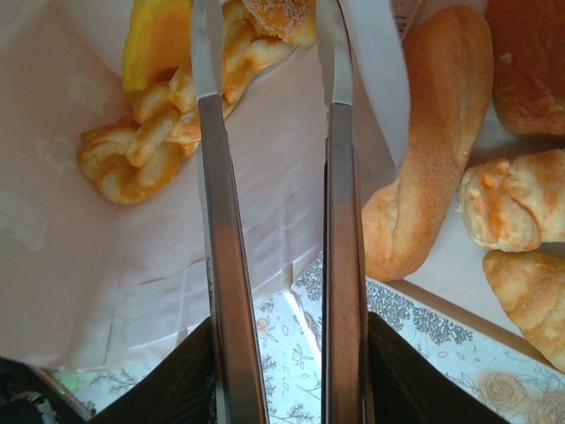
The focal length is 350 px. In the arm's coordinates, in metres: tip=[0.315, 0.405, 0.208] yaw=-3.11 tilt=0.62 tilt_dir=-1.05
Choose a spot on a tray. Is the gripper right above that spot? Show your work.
Tray: pixel (449, 283)
Spot straight below the gripper: (290, 330)
Gap right in the picture ≈ 0.063 m
Gap up in the picture ≈ -0.009 m, after correcting for the viewing angle (in raw pixels, the point is above the landing spot)
Picture right, in the arm's axes = (cos(yaw), sin(yaw)) = (cos(-3.11), sin(-3.11)) = (-1.000, -0.032)
Picture up, in the arm's axes = (-sin(yaw), cos(yaw)) = (0.032, -1.000)
Move = gap right × picture right + gap up × picture up = 0.063 × (-1.000, -0.032) + (-0.009) × (0.032, -1.000) = (-0.063, 0.007) m
Target = tip + move = (0.315, 0.405) + (-0.063, 0.007) = (0.252, 0.412) m
Distance to move = √((-0.063)² + 0.007²) = 0.063 m
Lined up (within 0.02 m)? 0.063 ≥ 0.02, so no
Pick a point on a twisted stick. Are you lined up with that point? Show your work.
Twisted stick: pixel (149, 132)
Spot straight below the gripper: (290, 330)
Gap right in the picture ≈ -0.109 m
Gap up in the picture ≈ 0.088 m
Picture right, in the arm's axes = (cos(yaw), sin(yaw)) = (cos(-3.11), sin(-3.11)) = (-1.000, -0.032)
Picture up, in the arm's axes = (-sin(yaw), cos(yaw)) = (0.032, -1.000)
Move = gap right × picture right + gap up × picture up = -0.109 × (-1.000, -0.032) + 0.088 × (0.032, -1.000) = (0.112, -0.085) m
Target = tip + move = (0.315, 0.405) + (0.112, -0.085) = (0.427, 0.320) m
Distance to move = √(0.112² + (-0.085)²) = 0.141 m
Lined up (within 0.02 m)? 0.141 ≥ 0.02, so no
